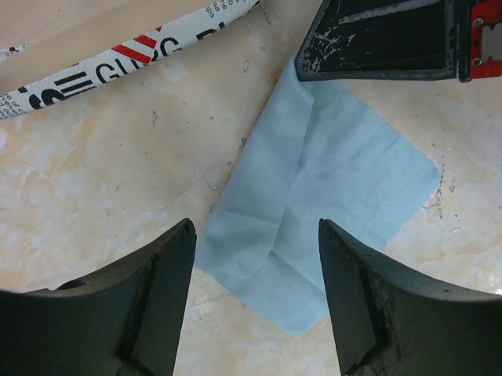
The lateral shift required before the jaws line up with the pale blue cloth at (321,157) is 3.7 centimetres to the right.
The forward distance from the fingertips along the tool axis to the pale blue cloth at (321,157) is 4.6 centimetres.
